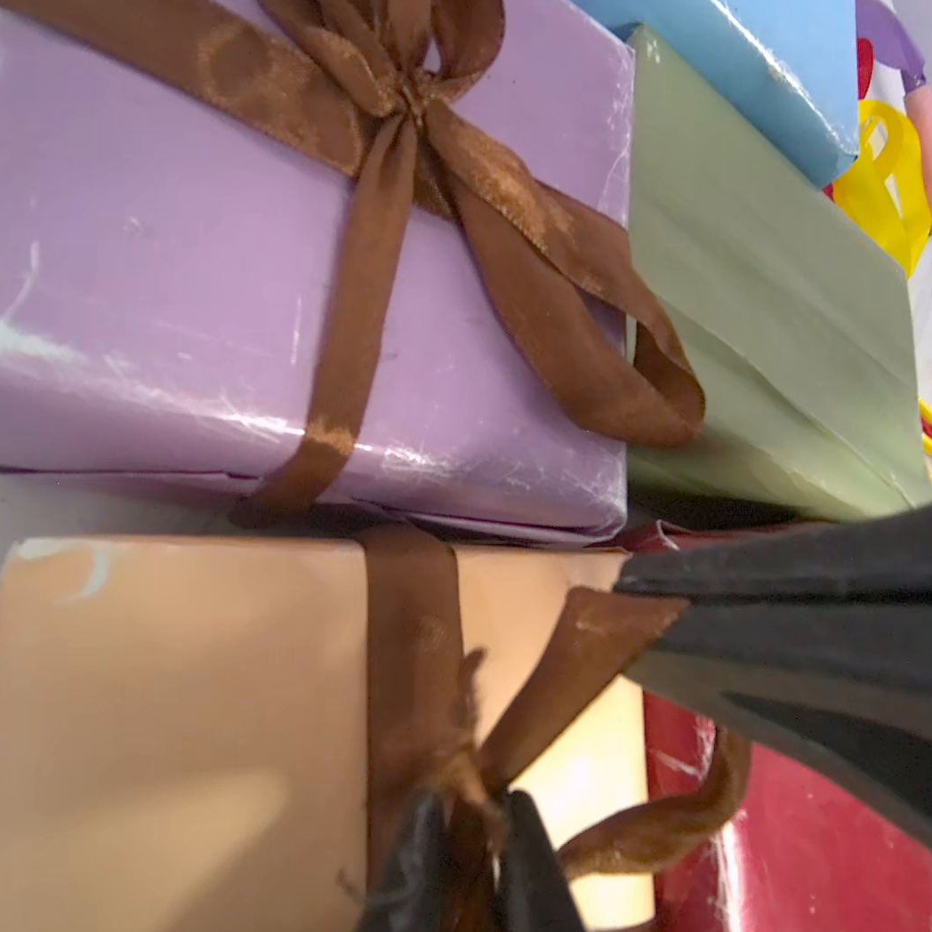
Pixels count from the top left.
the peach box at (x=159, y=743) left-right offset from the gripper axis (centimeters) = left by 5.0
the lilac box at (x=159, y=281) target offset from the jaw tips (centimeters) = left by 5.0, up by 7.2, forward by 3.4
